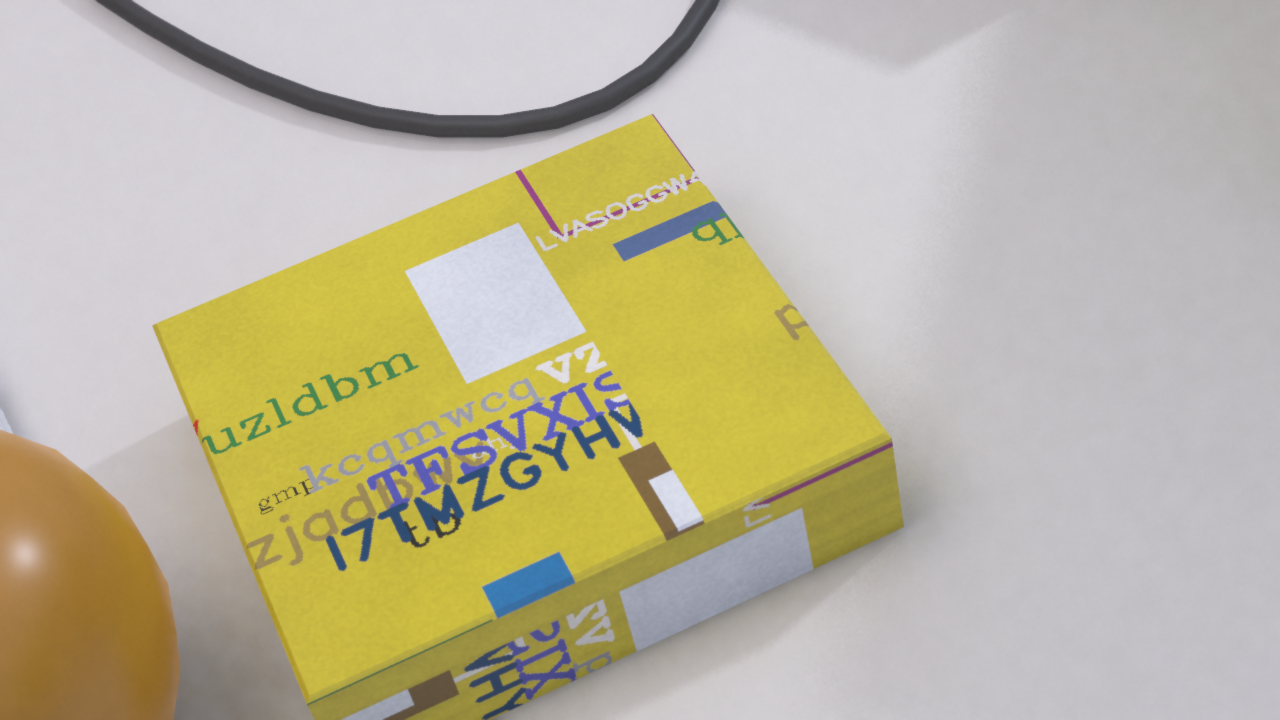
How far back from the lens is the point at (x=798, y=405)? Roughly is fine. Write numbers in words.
thirty-two centimetres
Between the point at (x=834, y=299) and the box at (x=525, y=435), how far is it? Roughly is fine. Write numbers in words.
seven centimetres
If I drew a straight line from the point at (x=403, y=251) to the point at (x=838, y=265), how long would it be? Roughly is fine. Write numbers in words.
seven centimetres
